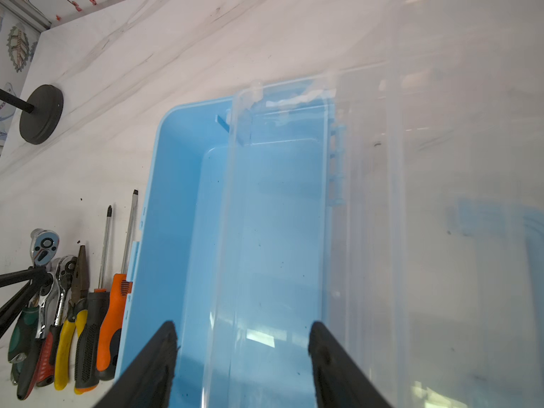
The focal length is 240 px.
Query: Would the yellow-handled pliers @ (75, 321) come within reach after the fingertips travel 500 mm straight toward it? Answer yes or no.
Result: yes
Query: Does the distance from the fingertips to the orange screwdriver @ (111, 329), in a straight line, come to more than 130 mm? Answer yes or no.
Result: yes
